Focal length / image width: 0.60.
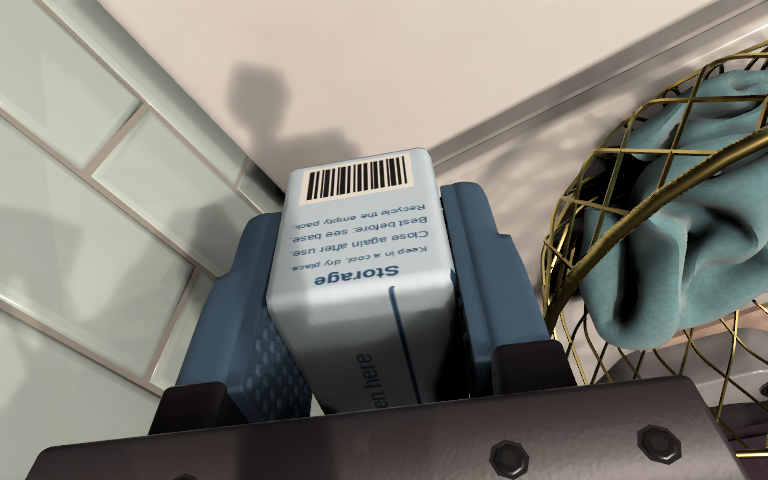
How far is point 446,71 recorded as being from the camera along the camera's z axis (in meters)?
0.266

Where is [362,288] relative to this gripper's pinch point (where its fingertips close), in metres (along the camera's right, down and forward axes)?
(-0.002, 0.006, -0.039)

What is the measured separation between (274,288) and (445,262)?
0.115ft

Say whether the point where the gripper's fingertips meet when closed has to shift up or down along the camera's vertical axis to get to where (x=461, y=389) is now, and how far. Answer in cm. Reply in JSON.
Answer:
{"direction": "down", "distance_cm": 3.4}

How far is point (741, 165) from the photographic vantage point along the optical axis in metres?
0.234

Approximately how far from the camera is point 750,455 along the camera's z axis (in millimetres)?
294

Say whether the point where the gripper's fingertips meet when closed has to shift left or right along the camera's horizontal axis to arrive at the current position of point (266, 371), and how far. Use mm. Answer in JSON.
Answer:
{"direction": "left", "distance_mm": 21}

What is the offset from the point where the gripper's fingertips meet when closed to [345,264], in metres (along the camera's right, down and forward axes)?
(-0.005, 0.002, -0.034)

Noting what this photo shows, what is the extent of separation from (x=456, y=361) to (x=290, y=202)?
5.5 cm

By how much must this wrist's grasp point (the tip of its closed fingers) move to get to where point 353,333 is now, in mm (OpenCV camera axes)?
(-4, 17, -31)

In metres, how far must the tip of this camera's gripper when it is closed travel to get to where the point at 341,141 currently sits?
0.183

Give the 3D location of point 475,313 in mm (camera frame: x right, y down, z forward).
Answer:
(17, 13, 85)

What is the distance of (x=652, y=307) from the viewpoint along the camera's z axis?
0.264m

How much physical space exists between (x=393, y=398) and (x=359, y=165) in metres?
0.061

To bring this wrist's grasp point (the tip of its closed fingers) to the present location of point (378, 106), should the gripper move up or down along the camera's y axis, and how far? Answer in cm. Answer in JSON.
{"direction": "up", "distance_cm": 8.4}

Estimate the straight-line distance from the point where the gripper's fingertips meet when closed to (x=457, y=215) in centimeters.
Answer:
3.3

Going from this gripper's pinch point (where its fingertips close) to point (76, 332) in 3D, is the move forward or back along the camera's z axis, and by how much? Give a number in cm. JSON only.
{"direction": "forward", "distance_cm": 7.1}

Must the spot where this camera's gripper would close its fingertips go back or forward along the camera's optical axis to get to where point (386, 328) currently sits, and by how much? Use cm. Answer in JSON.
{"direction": "back", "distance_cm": 3.2}

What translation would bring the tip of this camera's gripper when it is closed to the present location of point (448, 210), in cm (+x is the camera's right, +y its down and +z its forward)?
(1.8, -1.0, -2.3)

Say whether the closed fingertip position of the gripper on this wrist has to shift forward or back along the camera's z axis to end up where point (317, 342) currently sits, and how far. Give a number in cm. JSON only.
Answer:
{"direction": "back", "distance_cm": 3.0}
